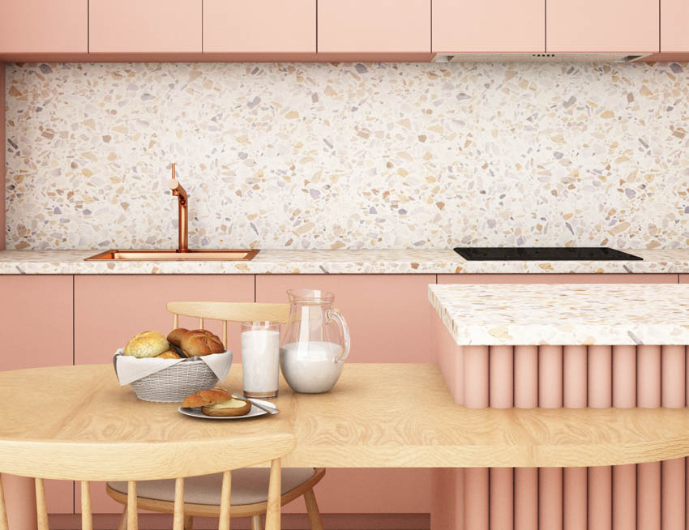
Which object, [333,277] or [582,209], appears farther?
[582,209]

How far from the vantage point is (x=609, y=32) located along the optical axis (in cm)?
308

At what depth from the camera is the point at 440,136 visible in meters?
3.47

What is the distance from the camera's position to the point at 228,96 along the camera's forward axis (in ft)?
11.3

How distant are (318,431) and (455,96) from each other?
253cm

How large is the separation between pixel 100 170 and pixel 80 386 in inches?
83.1

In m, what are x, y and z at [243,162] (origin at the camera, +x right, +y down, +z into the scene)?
(-0.45, -0.46, 3.46)

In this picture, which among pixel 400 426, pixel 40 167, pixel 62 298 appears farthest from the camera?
pixel 40 167

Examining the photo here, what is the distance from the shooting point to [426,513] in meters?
2.82

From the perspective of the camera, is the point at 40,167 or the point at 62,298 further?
the point at 40,167

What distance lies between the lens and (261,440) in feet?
3.10

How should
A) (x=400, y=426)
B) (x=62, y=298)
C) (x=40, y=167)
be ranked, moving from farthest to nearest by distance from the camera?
(x=40, y=167) > (x=62, y=298) > (x=400, y=426)

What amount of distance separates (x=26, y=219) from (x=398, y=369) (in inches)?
93.6

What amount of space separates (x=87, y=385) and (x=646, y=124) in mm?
2817

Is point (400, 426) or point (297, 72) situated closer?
point (400, 426)

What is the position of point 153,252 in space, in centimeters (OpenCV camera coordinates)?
(-81, -5, 331)

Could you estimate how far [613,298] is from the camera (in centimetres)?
170

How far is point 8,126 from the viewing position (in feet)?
11.2

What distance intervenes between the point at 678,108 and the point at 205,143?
211 centimetres

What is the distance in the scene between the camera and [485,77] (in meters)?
3.47

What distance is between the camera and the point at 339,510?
2787 millimetres

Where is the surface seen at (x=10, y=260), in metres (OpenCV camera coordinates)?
(-1.22, -0.02, 2.84)

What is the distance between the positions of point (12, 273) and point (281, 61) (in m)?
1.45
